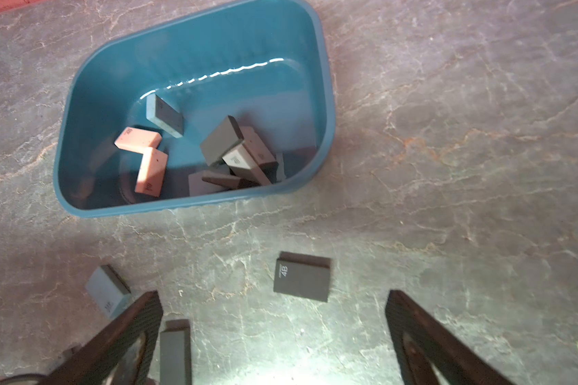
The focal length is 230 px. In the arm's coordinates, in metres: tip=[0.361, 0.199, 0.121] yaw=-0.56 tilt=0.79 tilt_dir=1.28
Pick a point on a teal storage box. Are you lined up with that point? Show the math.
Teal storage box: pixel (324, 81)
Going straight down, the gripper lands at: (305, 280)
Gap right in the picture: about 0.026 m
Gap up in the picture: about 0.127 m
Picture right, in the arm's axes = (cos(yaw), sin(yaw)) = (cos(-0.56), sin(-0.56)) = (0.847, -0.531)
Picture up, in the arm's axes = (-sin(yaw), cos(yaw)) = (0.531, 0.847)
Move = gap right * picture right + gap up * picture up = 0.026 * (0.847, -0.531) + 0.127 * (0.531, 0.847) = (0.089, 0.094) m
New position = tip + move = (0.361, 0.199) + (0.089, 0.094) = (0.450, 0.293) m
Length of the move = sqrt(0.089^2 + 0.094^2) = 0.129 m
Lined up (within 0.02 m)? 0.129 >= 0.02, so no
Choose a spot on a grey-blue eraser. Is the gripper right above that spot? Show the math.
Grey-blue eraser: pixel (108, 291)
Going straight down, the gripper lands at: (305, 280)
Gap right in the picture: about -0.192 m
Gap up in the picture: about -0.017 m
Picture right, in the arm's axes = (cos(yaw), sin(yaw)) = (cos(-0.56), sin(-0.56)) = (0.847, -0.531)
Picture up, in the arm's axes = (-sin(yaw), cos(yaw)) = (0.531, 0.847)
Move = gap right * picture right + gap up * picture up = -0.192 * (0.847, -0.531) + (-0.017) * (0.531, 0.847) = (-0.172, 0.088) m
New position = tip + move = (0.361, 0.199) + (-0.172, 0.088) = (0.189, 0.287) m
Length of the move = sqrt((-0.172)^2 + 0.088^2) = 0.193 m
Lined up (within 0.02 m)? 0.193 >= 0.02, so no
